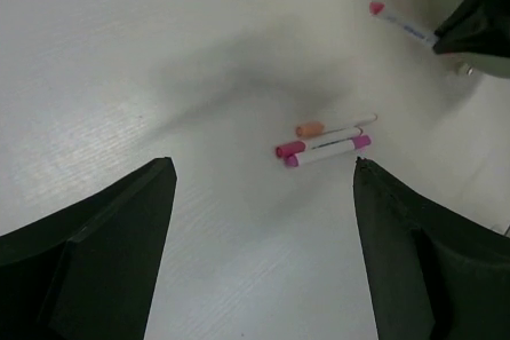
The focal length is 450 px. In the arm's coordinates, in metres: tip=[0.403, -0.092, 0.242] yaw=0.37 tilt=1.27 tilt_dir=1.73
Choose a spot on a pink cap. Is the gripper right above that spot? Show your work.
Pink cap: at (284, 151)
Spot straight below the gripper: (93, 224)
Gap right in the picture ≈ 0.171 m
Gap up in the picture ≈ 0.078 m
Picture right, in the arm's axes = (cos(yaw), sin(yaw)) = (cos(0.37), sin(0.37)) = (0.932, 0.362)
Picture up, in the arm's axes = (-sin(yaw), cos(yaw)) = (-0.362, 0.932)
Move = gap right · picture right + gap up · picture up = 0.171 · (0.932, 0.362) + 0.078 · (-0.362, 0.932) = (0.131, 0.135) m
Target = tip + move = (0.403, -0.092) + (0.131, 0.135) = (0.534, 0.043) m
Distance to move = √(0.131² + 0.135²) = 0.188 m
Lined up (within 0.02 m)? 0.188 ≥ 0.02, so no
